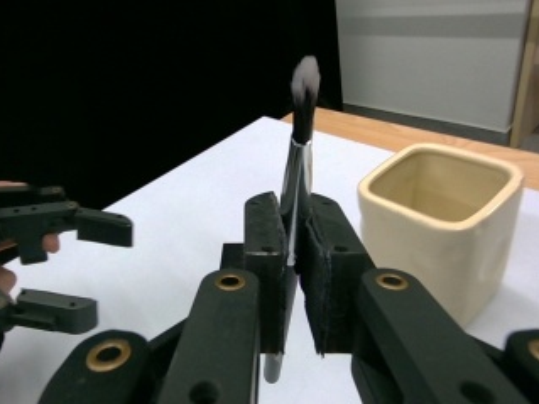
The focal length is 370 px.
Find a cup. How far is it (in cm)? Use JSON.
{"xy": [441, 227], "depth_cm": 20.3}
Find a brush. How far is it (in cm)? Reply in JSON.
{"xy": [296, 178], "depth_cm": 9.3}
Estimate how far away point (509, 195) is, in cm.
21.0
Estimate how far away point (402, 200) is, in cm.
29.3
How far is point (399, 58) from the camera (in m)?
1.483
